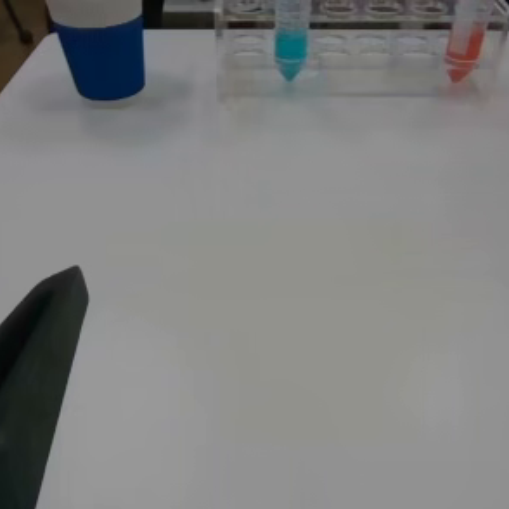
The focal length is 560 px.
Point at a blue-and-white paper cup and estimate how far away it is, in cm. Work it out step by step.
Pixel: (101, 28)
Edge pixels: (65, 50), (142, 47)
Size in the image = sqrt((142 - 65)**2 + (50 - 47)**2) = 77 px
Actual size ~ 6.1 cm
Depth = focal length * actual size / size in the image = 560 * 6.1 / 77 = 44.4 cm
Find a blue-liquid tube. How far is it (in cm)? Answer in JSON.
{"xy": [289, 28], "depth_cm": 44.8}
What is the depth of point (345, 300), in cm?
31.7
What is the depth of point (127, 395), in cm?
27.1
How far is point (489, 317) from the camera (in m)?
0.31
